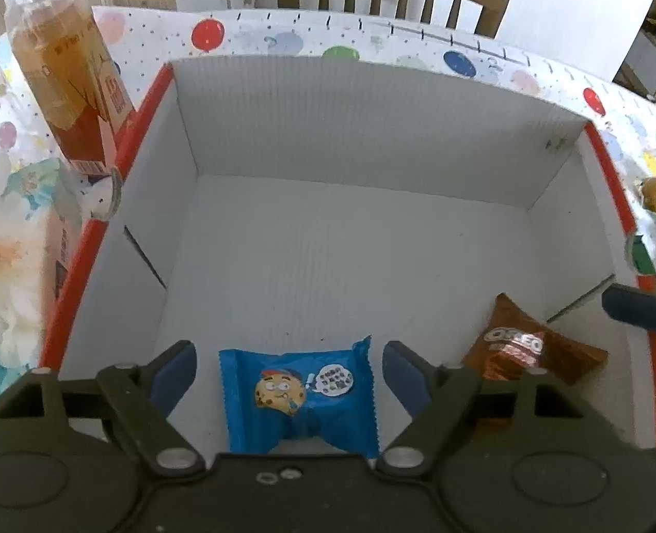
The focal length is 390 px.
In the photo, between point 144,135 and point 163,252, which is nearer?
point 144,135

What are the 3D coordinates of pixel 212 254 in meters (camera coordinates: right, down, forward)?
(-0.078, -0.008, 0.253)

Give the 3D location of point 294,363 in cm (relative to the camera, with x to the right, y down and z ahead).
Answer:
(-1.7, 5.1, 19.8)

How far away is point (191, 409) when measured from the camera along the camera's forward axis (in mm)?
207

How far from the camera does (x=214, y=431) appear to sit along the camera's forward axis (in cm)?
20.3

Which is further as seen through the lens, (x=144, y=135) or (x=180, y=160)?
(x=180, y=160)

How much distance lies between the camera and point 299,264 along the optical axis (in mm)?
255

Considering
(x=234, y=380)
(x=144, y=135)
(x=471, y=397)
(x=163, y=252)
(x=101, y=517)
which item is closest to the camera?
(x=101, y=517)

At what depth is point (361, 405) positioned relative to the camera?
187mm

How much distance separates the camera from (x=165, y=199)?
8.55 inches

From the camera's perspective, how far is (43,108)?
203 mm

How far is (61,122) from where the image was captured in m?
0.216

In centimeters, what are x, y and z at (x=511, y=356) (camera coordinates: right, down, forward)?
(9.8, 4.8, 18.6)

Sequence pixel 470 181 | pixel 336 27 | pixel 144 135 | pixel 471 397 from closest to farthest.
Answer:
pixel 471 397 → pixel 144 135 → pixel 470 181 → pixel 336 27

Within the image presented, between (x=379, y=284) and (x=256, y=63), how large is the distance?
0.158 m

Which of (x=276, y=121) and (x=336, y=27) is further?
(x=336, y=27)

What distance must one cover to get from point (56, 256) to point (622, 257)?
0.320 m

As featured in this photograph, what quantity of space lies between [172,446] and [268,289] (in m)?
0.186

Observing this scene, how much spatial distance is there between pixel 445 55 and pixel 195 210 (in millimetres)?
335

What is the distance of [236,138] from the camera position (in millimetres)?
248

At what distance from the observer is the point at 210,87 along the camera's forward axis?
0.687 feet

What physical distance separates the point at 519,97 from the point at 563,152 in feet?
0.200

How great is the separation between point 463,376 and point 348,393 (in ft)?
0.327
